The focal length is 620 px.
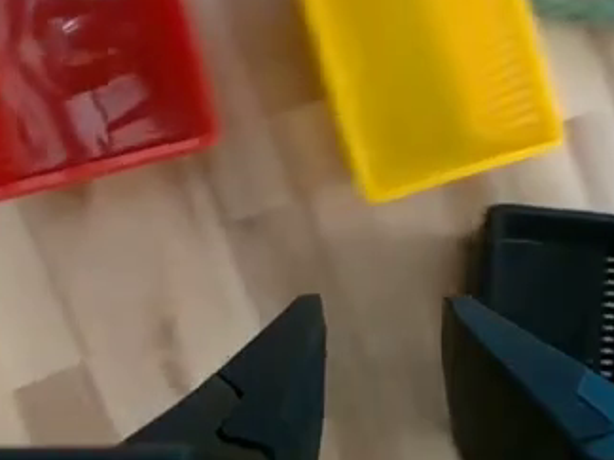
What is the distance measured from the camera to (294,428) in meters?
0.067

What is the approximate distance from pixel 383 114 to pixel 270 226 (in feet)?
0.318

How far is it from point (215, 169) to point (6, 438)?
0.595ft

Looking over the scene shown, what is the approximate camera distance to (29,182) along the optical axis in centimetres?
28.1

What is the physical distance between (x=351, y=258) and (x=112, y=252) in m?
0.136

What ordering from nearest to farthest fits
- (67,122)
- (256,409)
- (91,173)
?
(256,409)
(91,173)
(67,122)

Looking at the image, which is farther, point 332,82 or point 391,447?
point 391,447

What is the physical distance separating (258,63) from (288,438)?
0.324m

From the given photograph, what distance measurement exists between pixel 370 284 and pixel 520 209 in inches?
3.91

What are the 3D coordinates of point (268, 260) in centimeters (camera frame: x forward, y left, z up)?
(35.9, 2.2, -1.7)

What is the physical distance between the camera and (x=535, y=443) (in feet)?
0.227

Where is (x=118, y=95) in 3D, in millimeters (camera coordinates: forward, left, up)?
(345, 105, 75)

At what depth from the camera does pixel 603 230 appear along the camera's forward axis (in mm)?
335

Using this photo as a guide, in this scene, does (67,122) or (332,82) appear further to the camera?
(67,122)

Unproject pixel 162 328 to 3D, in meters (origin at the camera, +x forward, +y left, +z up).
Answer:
(0.348, 0.080, -0.055)

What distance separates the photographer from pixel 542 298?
1.261ft

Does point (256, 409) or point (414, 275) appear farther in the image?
point (414, 275)

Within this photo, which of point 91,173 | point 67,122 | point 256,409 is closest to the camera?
point 256,409

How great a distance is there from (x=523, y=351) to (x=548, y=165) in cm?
33.9

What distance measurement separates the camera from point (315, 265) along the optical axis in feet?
1.193

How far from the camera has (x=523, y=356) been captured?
0.079 metres

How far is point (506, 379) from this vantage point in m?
0.076

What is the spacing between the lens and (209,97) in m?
0.336
